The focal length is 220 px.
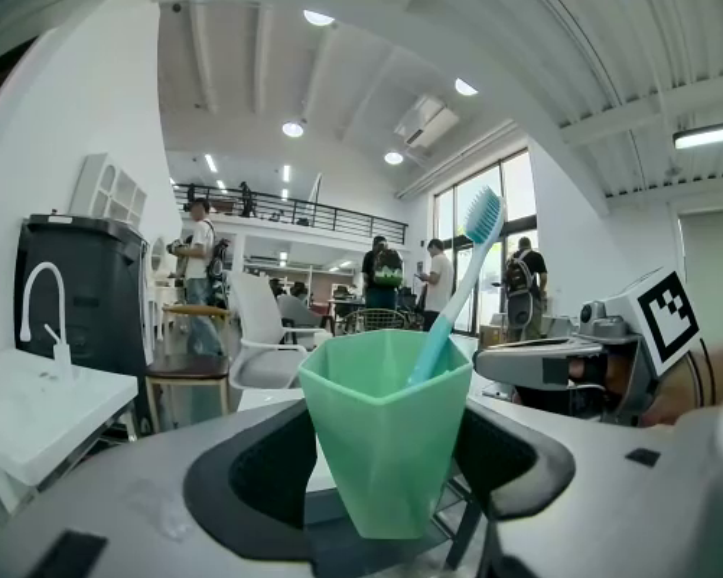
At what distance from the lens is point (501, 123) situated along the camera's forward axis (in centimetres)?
342.9

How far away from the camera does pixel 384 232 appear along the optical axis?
272.88 inches

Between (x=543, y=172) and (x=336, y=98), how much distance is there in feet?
16.50

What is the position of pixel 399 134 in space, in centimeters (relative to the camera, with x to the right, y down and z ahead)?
(100.2, -444.1, 542.6)

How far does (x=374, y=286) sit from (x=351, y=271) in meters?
4.73

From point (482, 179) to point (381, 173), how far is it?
3.18 m

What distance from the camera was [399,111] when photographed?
4680 millimetres

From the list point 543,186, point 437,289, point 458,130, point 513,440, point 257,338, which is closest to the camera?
point 513,440

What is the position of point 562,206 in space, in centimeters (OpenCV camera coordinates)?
(340.9, -145.3, 273.6)

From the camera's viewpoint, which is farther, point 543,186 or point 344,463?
point 543,186

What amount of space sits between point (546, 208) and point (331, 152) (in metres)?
5.74

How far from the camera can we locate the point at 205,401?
0.83 metres

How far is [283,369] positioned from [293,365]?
91 millimetres

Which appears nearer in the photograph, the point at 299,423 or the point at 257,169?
the point at 299,423

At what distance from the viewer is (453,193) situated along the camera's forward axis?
18.922 ft

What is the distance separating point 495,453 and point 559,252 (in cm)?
431.3

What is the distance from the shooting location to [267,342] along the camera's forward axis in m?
1.09

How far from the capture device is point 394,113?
4739 millimetres

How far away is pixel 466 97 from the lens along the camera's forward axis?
3589 mm

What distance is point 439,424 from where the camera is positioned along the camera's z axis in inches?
2.93

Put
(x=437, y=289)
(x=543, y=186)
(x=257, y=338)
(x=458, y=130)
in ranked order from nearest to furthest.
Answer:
(x=257, y=338)
(x=437, y=289)
(x=543, y=186)
(x=458, y=130)

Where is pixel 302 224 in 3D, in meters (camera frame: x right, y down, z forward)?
(-1.735, -1.891, 6.154)
